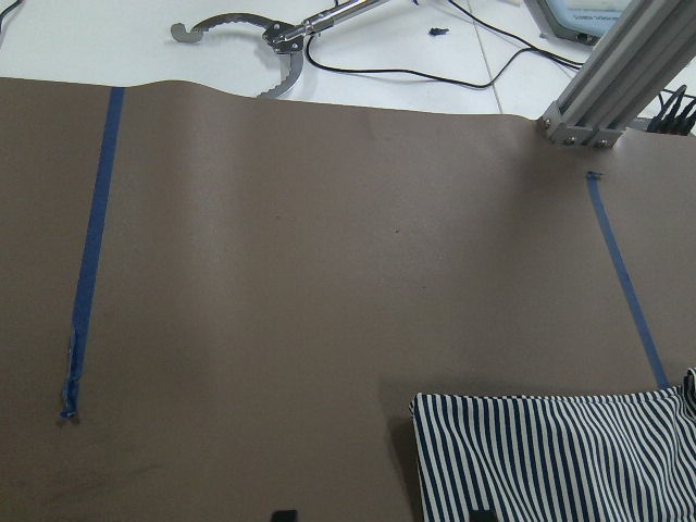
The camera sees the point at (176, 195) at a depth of 36.0 centimeters.
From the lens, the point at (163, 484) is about 27.6 centimeters away.
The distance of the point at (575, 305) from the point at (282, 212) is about 23.3 centimeters.
